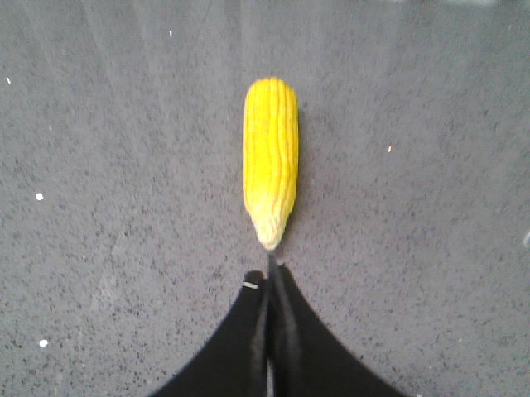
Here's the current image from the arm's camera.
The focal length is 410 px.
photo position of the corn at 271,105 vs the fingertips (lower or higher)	higher
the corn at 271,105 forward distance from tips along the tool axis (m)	0.267
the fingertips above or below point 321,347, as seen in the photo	above
